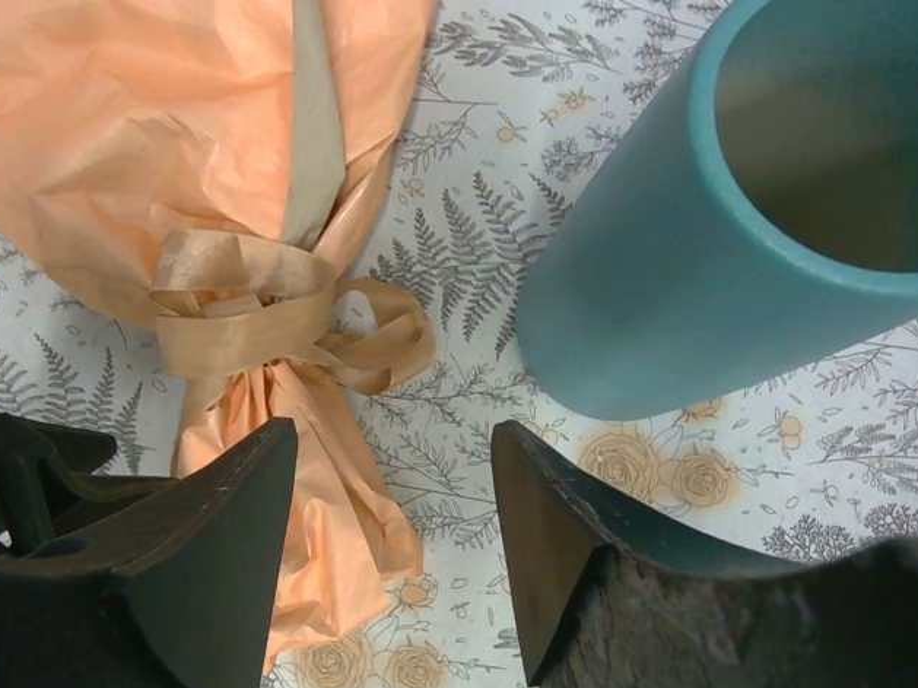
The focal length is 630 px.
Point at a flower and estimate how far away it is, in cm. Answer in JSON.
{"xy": [409, 668], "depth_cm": 31.2}
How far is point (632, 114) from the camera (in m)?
0.338
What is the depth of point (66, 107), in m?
0.287
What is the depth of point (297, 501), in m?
0.270
